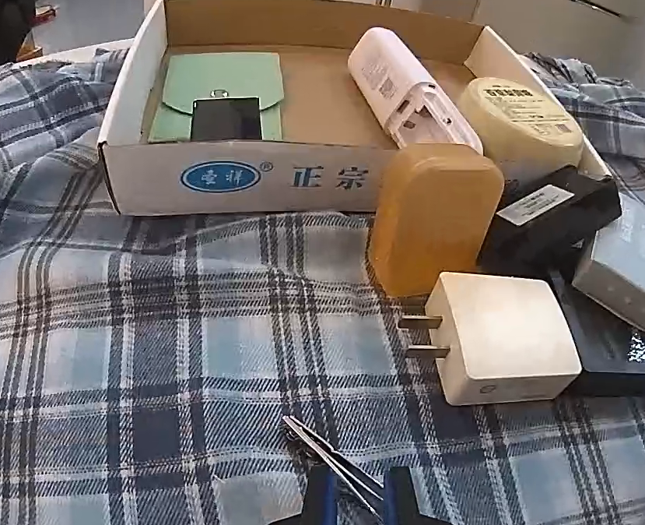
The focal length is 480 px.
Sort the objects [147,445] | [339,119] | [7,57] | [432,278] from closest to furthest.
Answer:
1. [147,445]
2. [432,278]
3. [339,119]
4. [7,57]

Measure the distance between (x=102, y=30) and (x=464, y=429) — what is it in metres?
2.77

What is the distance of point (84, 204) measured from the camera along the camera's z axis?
20.7 centimetres

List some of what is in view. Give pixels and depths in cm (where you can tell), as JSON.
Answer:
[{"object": "cloth", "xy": [48, 377], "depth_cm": 14.6}, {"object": "tweezers", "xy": [332, 455]}]

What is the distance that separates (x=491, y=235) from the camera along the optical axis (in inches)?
7.48

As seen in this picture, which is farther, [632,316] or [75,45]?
[75,45]

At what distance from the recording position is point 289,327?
170 mm

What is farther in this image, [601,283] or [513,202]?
[513,202]

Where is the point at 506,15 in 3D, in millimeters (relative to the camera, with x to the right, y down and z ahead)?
(478, -708, 1130)

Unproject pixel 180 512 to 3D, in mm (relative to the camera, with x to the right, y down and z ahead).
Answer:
(-43, 71, 122)

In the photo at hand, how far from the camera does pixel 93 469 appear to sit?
12.7 cm

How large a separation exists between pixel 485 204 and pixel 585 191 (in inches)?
2.11

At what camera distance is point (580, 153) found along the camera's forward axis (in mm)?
216

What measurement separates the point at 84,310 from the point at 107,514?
77 mm

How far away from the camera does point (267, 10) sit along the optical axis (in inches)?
11.86

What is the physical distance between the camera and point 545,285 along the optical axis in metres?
0.17

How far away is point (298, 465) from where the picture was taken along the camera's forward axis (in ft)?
0.45

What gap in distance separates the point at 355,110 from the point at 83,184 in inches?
6.17
